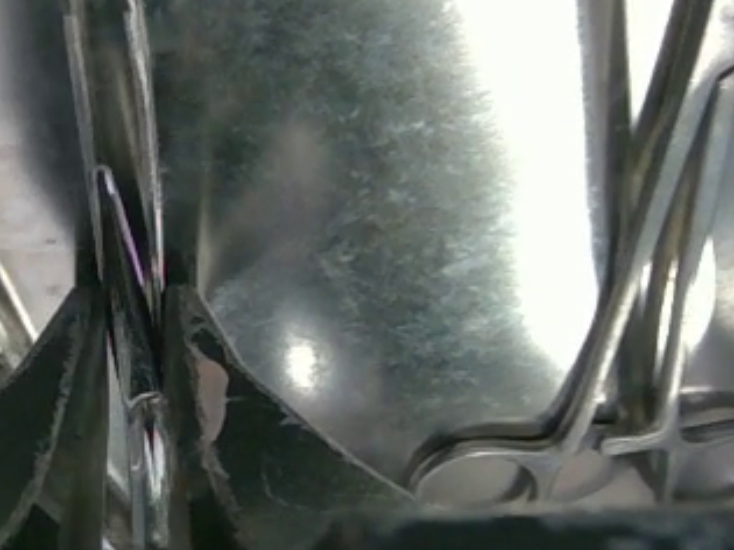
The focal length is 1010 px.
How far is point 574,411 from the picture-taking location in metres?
0.180

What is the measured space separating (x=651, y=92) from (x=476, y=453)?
69 millimetres

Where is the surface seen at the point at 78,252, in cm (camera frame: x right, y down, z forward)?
(-4.2, -0.3, 14.4)

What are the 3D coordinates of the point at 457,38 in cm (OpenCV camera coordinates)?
(1.1, -3.1, 13.4)

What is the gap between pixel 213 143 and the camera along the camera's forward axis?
0.137m

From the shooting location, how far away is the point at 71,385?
99 mm

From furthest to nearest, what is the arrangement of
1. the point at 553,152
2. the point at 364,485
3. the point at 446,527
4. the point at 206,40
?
the point at 553,152 → the point at 206,40 → the point at 364,485 → the point at 446,527

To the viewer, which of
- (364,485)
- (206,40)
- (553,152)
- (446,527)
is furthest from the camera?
(553,152)

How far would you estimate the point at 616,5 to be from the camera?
0.443 ft

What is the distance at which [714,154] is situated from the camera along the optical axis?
0.496ft

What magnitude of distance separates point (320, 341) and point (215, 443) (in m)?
0.076

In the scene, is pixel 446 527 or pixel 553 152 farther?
pixel 553 152

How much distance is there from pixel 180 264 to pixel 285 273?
0.053ft

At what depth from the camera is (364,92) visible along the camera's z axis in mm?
136

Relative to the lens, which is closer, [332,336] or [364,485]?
[364,485]

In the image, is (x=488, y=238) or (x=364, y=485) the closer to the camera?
(x=364, y=485)

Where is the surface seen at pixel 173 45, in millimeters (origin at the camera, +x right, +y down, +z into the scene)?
(-25, -30, 126)

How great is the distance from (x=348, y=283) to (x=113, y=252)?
36 millimetres

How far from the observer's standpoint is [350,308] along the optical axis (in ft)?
0.526

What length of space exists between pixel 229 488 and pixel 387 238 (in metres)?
0.079

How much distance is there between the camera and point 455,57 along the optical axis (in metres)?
0.135

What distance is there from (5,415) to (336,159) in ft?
0.216

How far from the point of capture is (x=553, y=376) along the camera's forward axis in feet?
0.579
